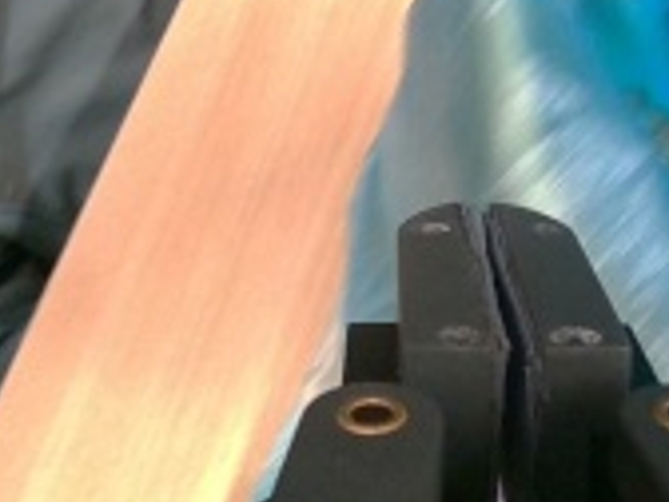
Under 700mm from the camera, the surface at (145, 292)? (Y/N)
Y
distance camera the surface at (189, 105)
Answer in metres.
0.327m
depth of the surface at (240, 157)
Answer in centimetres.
32.7cm
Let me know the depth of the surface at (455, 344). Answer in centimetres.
7.9cm
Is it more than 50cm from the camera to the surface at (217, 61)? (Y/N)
N
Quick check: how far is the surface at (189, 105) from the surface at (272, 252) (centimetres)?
6.4cm
